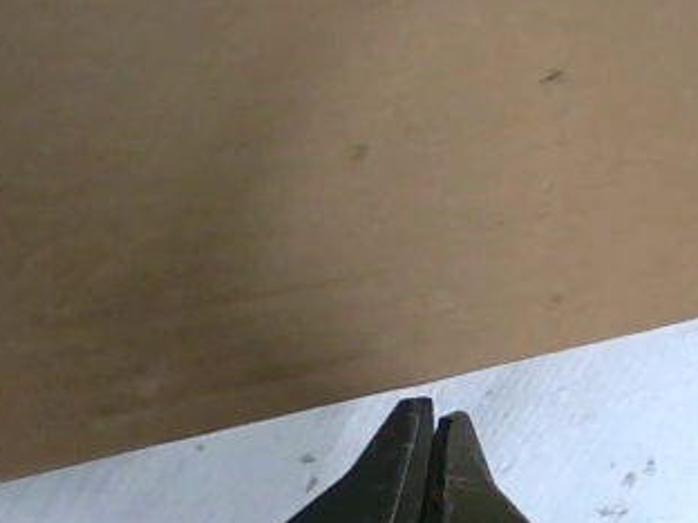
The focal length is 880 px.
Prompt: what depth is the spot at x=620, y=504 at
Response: Close to 245 millimeters.

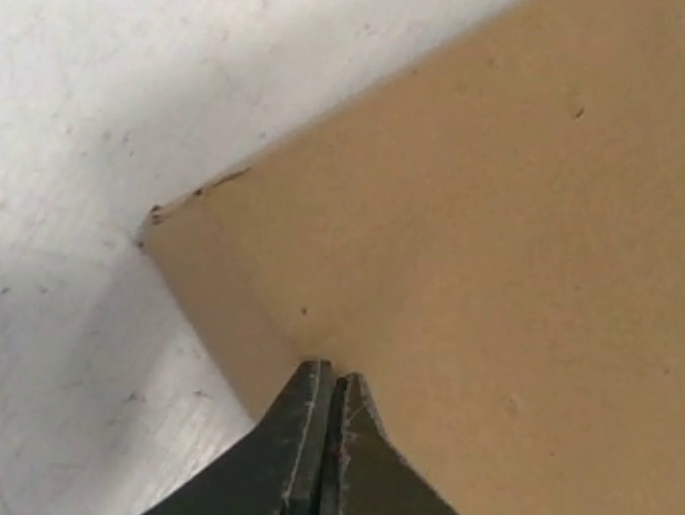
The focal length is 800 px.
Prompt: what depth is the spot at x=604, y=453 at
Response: Close to 188 millimeters.

